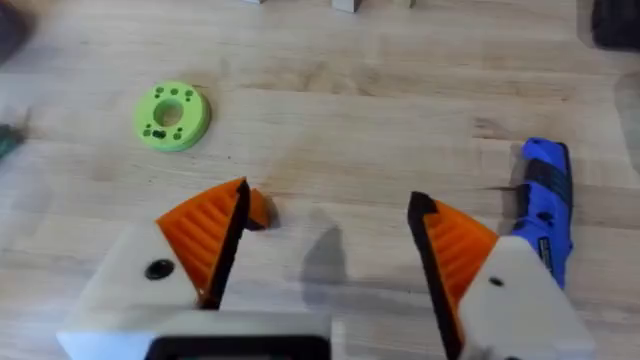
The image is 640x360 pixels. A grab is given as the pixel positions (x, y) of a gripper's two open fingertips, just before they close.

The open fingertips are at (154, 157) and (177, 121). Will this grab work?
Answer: Yes

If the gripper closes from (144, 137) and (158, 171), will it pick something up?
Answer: No

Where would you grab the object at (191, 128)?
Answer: [[140, 148], [174, 118]]

